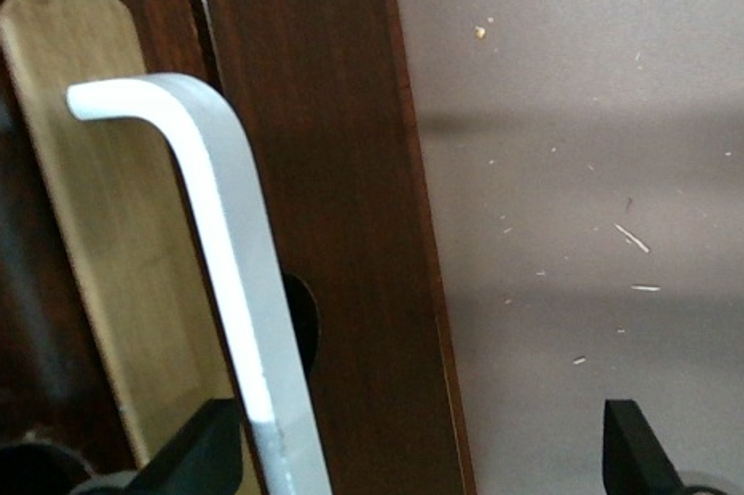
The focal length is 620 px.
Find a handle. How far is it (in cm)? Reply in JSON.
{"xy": [227, 265], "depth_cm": 12.1}
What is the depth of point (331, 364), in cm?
21.7
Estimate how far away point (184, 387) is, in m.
0.143
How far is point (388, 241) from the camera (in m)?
0.253
